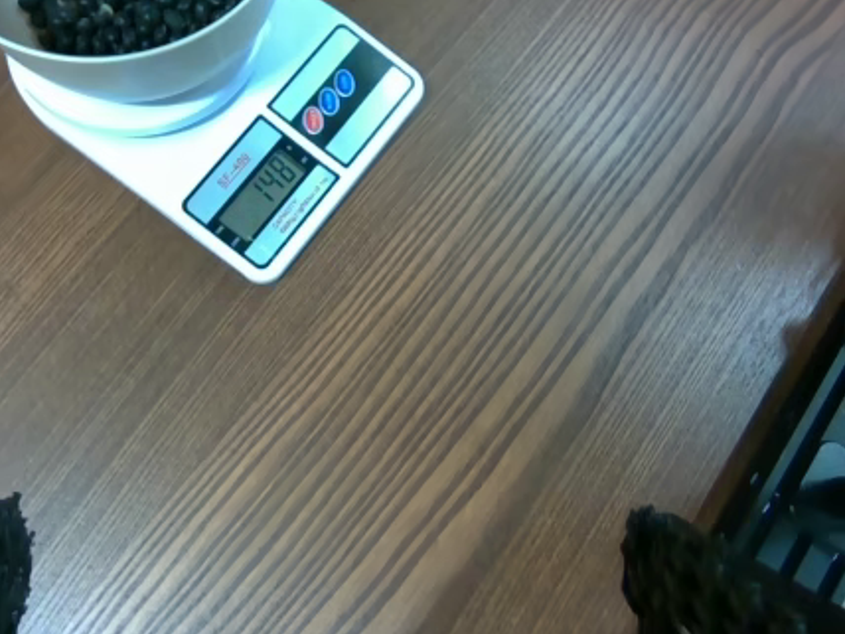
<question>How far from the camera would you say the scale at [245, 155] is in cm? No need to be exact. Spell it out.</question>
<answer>thirty-four centimetres</answer>
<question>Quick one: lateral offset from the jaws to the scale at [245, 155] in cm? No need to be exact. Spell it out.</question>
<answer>five centimetres to the left</answer>
